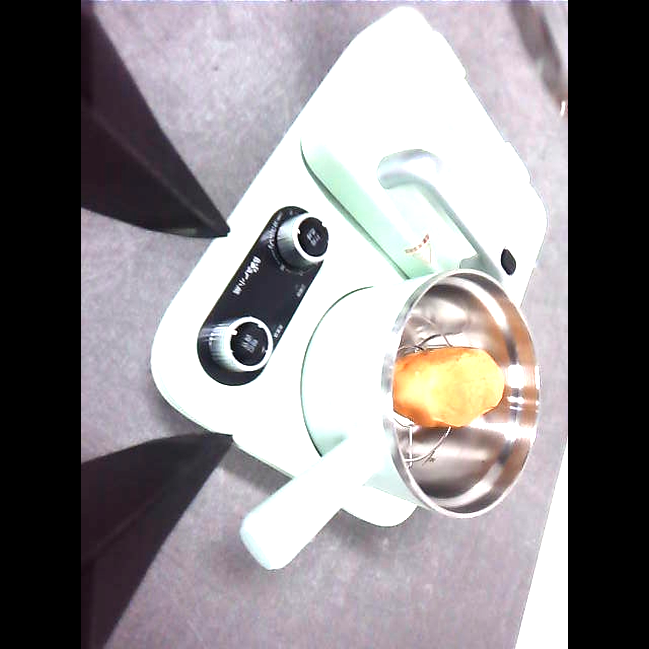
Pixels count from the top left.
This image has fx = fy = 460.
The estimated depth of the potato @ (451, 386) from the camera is 290 mm.
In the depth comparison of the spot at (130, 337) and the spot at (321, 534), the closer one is the spot at (130, 337).
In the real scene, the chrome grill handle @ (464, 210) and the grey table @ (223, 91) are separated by 203 mm, point to point.
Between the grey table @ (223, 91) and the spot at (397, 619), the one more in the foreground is the grey table @ (223, 91).
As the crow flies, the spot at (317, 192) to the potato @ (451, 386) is 167 mm.
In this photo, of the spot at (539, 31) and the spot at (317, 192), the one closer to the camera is the spot at (317, 192).
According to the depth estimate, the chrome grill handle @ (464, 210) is 320 mm from the camera.
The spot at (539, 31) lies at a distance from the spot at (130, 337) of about 722 mm.
